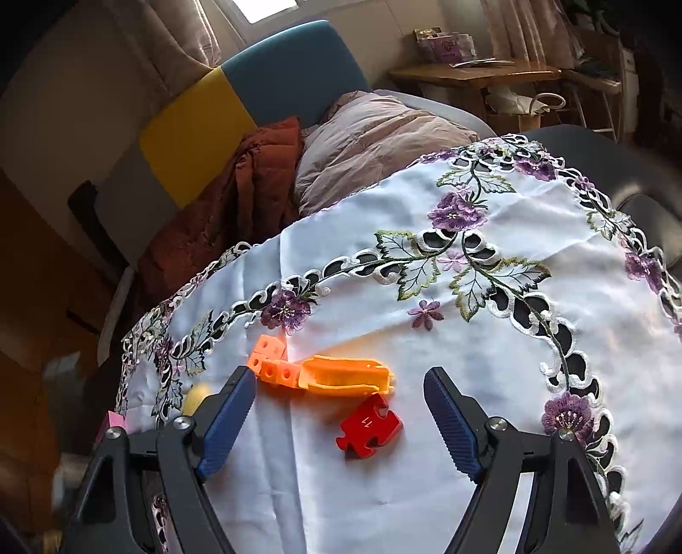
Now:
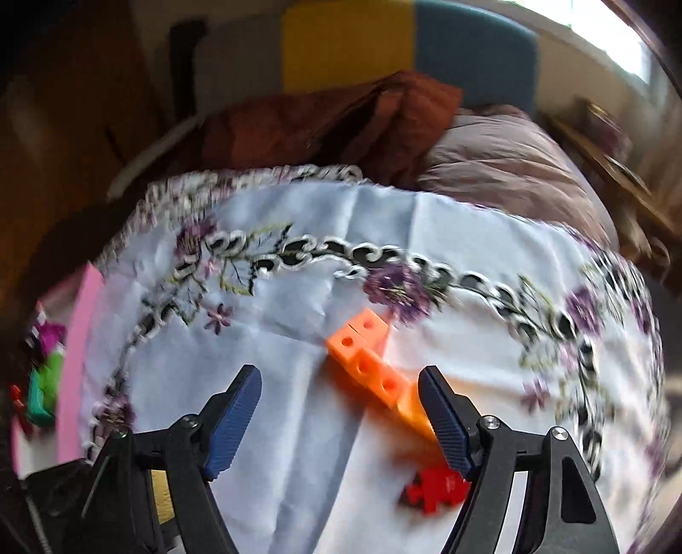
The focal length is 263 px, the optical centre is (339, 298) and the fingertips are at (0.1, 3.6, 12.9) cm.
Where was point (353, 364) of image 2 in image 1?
[263, 373]
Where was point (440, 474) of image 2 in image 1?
[355, 419]
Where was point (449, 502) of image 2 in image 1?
[376, 439]
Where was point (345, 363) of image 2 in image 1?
[259, 376]
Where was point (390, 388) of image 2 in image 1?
[288, 375]
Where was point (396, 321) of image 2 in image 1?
[288, 331]
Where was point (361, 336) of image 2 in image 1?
[261, 354]
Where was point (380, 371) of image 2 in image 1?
[278, 369]
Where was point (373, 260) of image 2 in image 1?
[264, 301]
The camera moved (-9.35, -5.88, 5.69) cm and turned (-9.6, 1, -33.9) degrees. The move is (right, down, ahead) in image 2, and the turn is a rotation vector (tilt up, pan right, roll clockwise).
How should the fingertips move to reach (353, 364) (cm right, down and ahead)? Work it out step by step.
Match in image 1: (263, 373)
Lens distortion: too large to triangulate
Estimated depth ≈ 16.0 cm
Right of the camera = (x - centre x) * depth / focal length = (353 - 339) * 16.0 / 263 = 0.9 cm
Down from the camera = (y - centre y) * depth / focal length = (364 - 298) * 16.0 / 263 = 4.0 cm
Offset = (right, down, depth) - fingertips = (0.9, 4.0, 16.0) - (0.1, 3.6, 12.9) = (0.8, 0.4, 3.1) cm
If I closed now, would that point be between the fingertips? no
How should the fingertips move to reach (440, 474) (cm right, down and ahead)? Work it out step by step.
Match in image 1: (355, 419)
Lens distortion: too large to triangulate
Estimated depth ≈ 12.3 cm
Right of the camera ≈ 6.1 cm
Down from the camera ≈ 10.6 cm
Offset = (right, down, depth) - fingertips = (6.1, 10.6, 12.3) - (0.1, 3.6, 12.9) = (6.0, 7.0, -0.6) cm
If I closed now, would that point be between the fingertips? no
